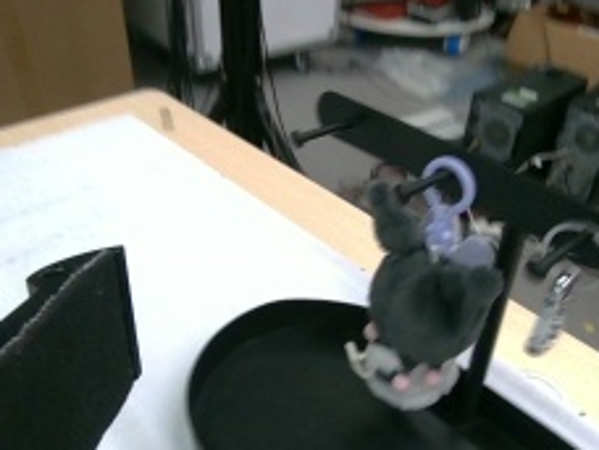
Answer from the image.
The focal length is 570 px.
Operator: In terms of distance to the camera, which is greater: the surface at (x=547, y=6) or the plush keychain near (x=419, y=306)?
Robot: surface at (x=547, y=6)
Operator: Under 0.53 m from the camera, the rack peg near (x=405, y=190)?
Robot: yes
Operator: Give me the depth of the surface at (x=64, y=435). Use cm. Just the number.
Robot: 7
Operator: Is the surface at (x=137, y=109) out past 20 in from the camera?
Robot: yes
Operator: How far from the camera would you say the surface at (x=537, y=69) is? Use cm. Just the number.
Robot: 174
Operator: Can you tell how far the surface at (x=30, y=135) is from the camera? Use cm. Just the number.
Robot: 70
